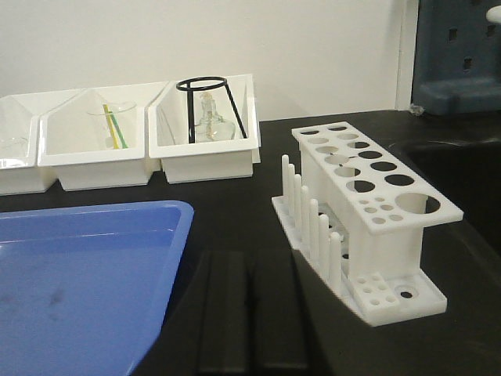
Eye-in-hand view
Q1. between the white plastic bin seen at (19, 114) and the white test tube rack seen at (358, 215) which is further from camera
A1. white plastic bin

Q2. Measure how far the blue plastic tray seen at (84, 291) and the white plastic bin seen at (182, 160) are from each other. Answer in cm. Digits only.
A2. 23.3

